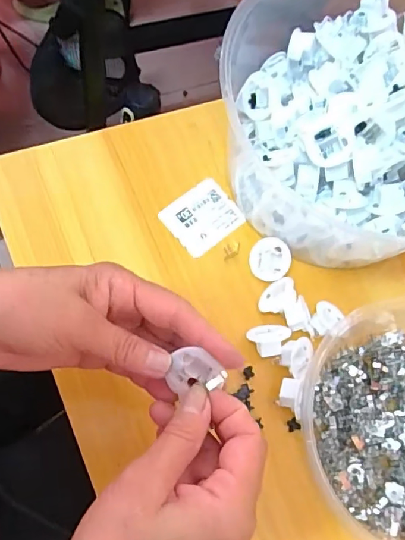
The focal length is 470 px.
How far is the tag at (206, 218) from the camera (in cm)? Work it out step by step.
Opposite edges: (175, 238), (228, 197)
True size ≈ 5.6 cm
Size in the image = sqrt((228 - 175)^2 + (238 - 197)^2) = 67 px
Distance from the camera = focal length * true size / size in the image = 470 * 5.6 / 67 = 39.3 cm
